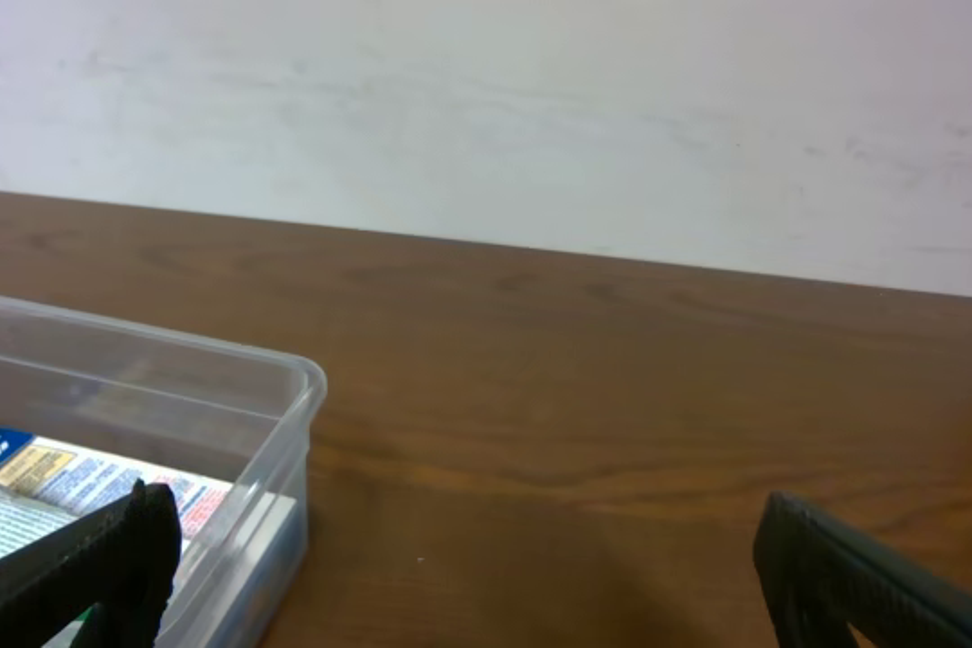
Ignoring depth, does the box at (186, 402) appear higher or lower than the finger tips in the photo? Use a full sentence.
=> In the photo, the box at (186, 402) appears higher than the finger tips.
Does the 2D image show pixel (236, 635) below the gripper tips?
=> Yes.
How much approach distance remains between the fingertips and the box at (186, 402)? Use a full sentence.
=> In the pointing direction, the distance still to close between the jaws and the box at (186, 402) is 6.2 inches.
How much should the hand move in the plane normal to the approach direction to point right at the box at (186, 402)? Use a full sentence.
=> In the tool frame, pointing the fingers straight at the box at (186, 402) calls for a shift of 5.2 inches to the left and 3.0 inches down.
